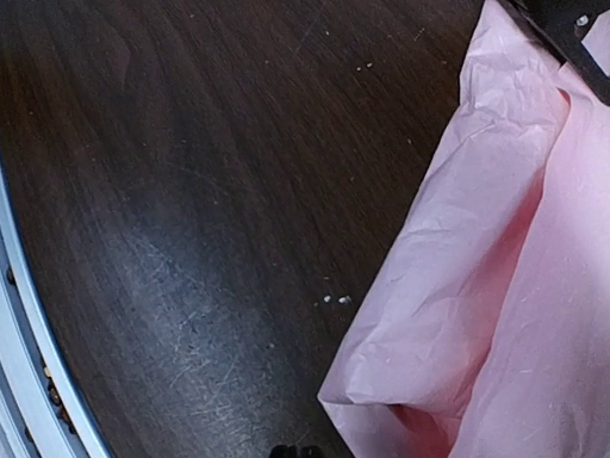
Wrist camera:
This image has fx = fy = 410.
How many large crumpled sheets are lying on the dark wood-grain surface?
There is one large crumpled sheet.
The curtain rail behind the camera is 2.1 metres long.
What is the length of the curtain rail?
2.1 metres
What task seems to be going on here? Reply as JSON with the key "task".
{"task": "handling a crumpled sheet of thin material on a dark surface"}
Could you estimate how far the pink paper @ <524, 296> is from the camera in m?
0.144 metres
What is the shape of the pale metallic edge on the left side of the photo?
It is a long, gently curved band.
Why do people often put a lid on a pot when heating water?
A lid keeps the heat in, so the water boils sooner.
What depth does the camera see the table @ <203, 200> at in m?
0.173 metres
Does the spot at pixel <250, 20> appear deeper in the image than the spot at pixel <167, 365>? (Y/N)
Y
